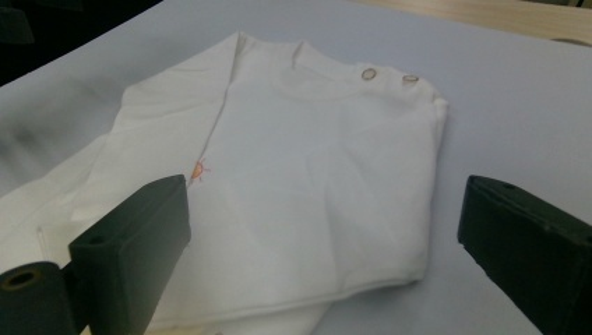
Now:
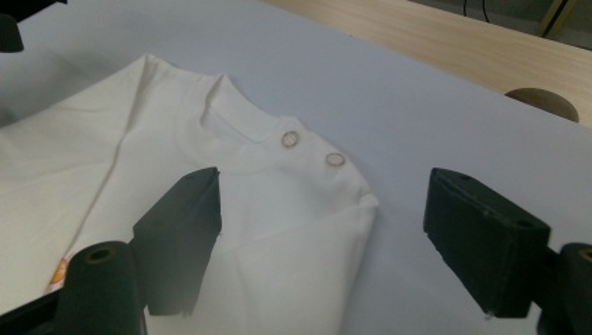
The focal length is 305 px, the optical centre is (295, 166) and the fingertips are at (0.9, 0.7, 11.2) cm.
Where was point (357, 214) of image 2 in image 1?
[434, 108]
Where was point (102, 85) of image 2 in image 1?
[206, 53]
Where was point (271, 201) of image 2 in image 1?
[361, 111]
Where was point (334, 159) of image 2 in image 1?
[410, 78]
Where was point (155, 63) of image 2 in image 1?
[245, 38]
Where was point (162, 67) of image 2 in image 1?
[250, 41]
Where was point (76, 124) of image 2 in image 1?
[189, 80]
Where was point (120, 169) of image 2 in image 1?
[230, 106]
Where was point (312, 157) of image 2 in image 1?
[390, 81]
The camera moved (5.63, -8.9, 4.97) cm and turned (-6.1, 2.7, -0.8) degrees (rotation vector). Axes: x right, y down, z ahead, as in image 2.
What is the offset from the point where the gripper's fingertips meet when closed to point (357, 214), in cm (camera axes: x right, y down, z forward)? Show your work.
Match in image 1: (434, 108)
Lens distortion: small
Without the rotation = (434, 108) rotated by (6.1, -2.7, 0.8) degrees = (421, 77)
Disparity in y = 77 − 214 = -137 px
Pixels from centre = 77 − 166 = -89 px
Depth = (focal length × move down − pixels from centre × move ahead) / disparity = (305 × (-8.9) − (-89) × 4.97) / (-137) = (-2714.5 − (-442.33)) / (-137) = -2272.17 / (-137) = 16.6 cm
Right of the camera = (x − centre x) × depth / focal length = (357 − 295) × 16.6 / 305 = 3.4 cm
Down from the camera = (y − centre y) × depth / focal length = (214 − 166) × 16.6 / 305 = 2.6 cm
From the fingertips = (right, down, depth) − fingertips = (3.4, 2.6, 16.6) − (0.9, 0.7, 11.2) = (2.5, 1.9, 5.4) cm
Between the fingers? no
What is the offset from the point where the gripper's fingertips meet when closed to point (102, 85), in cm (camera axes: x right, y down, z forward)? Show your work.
Match in image 1: (206, 53)
Lens distortion: small
Without the rotation = (206, 53) rotated by (6.1, -2.7, 0.8) degrees = (187, 11)
Disparity in x = 187 − 102 = 85 px
Pixels from centre = 187 − 295 = -108 px
Depth = (focal length × move right − pixels from centre × move ahead) / disparity = (305 × 5.63 − (-108) × 4.97) / 85 = (1717.15 − (-536.76)) / 85 = 2253.91 / 85 = 26.5 cm
Right of the camera ≈ -16.9 cm
Down from the camera ≈ -7.2 cm
From the fingertips = (right, down, depth) − fingertips = (-16.9, -7.2, 26.5) − (0.9, 0.7, 11.2) = (-17.8, -7.9, 15.3) cm
Between the fingers? no
